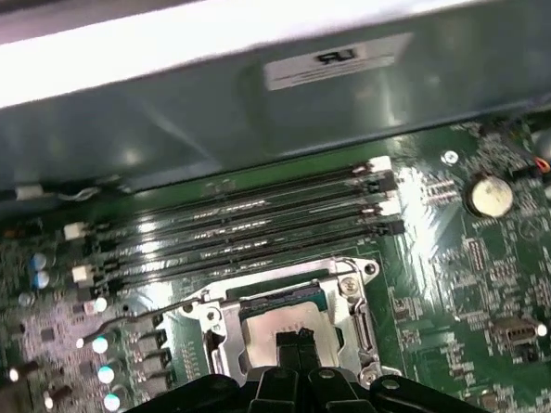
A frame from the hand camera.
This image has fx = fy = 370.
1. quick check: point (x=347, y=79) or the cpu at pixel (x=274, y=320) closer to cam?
point (x=347, y=79)
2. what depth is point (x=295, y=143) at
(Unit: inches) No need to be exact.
~6 in
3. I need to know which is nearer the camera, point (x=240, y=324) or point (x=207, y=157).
point (x=207, y=157)
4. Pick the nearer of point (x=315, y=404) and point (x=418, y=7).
point (x=418, y=7)
